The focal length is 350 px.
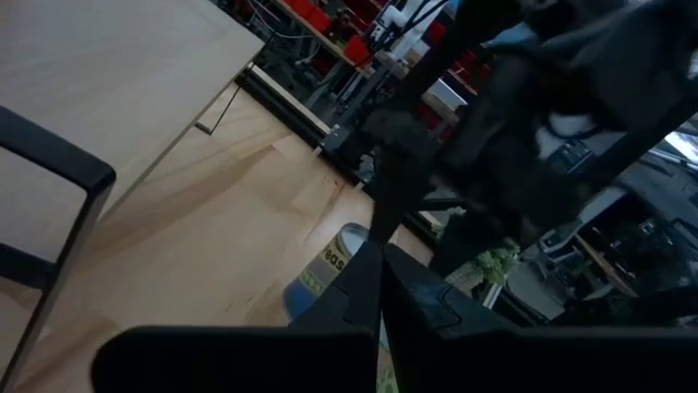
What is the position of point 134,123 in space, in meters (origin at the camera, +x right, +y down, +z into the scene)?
(-0.104, -0.036, 0.167)

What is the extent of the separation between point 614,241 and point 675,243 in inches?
19.37

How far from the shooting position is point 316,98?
128.04 inches

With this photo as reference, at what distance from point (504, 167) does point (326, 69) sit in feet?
10.535

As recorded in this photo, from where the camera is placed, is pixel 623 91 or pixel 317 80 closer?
pixel 623 91

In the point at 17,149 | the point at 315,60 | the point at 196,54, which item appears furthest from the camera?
the point at 315,60

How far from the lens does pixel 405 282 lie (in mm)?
77

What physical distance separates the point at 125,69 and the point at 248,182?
279mm

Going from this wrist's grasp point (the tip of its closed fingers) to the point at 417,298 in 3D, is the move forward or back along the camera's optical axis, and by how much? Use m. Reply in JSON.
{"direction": "back", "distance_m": 0.041}

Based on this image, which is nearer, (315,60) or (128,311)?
(128,311)

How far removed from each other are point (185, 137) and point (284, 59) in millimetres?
3164

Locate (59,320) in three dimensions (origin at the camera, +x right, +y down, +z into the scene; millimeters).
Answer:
(-183, 75, 219)

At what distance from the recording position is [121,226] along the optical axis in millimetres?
296

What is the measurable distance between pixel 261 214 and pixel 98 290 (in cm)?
20.8

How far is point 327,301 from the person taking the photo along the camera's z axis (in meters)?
0.067

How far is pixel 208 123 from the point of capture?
0.513 metres

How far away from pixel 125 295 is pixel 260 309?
0.113 meters

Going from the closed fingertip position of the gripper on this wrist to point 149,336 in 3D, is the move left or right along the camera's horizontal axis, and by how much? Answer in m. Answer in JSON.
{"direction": "left", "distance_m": 0.030}

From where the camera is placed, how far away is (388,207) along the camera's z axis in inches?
10.82

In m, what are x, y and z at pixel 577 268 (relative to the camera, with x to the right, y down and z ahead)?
(2.571, 0.771, 3.980)

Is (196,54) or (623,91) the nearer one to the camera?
(623,91)

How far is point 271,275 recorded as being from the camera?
0.372 meters

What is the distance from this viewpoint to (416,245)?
2.271 feet

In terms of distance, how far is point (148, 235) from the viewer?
0.309 metres

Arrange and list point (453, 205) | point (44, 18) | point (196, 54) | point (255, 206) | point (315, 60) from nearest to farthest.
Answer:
1. point (44, 18)
2. point (196, 54)
3. point (255, 206)
4. point (453, 205)
5. point (315, 60)

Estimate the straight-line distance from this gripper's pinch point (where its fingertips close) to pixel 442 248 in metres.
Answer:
0.233

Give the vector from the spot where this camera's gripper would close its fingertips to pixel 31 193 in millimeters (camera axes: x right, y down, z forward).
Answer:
(-111, -21, 0)
